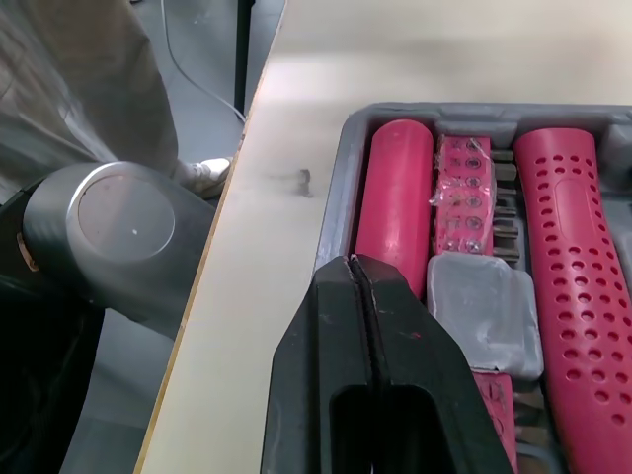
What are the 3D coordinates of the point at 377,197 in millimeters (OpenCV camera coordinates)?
(18, -12, 118)

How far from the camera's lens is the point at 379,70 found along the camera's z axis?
0.557 feet

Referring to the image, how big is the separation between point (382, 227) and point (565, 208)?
0.051 metres

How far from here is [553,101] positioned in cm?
14.5

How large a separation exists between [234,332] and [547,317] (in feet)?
0.288

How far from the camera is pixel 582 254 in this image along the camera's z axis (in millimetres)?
100

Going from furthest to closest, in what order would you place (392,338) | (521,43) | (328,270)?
(521,43), (328,270), (392,338)

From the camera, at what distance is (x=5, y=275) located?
21.6 cm

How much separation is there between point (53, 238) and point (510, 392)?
244 mm

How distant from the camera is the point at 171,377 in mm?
118

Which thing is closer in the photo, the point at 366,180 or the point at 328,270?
the point at 328,270

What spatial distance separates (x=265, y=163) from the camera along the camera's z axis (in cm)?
15.4

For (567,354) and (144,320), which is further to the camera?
(144,320)

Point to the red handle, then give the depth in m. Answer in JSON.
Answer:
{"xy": [395, 189], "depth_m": 0.117}

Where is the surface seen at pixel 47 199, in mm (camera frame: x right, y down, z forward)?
(-165, -23, 232)

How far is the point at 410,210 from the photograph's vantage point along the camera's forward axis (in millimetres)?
113

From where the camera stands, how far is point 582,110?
124mm

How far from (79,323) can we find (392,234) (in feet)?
0.767
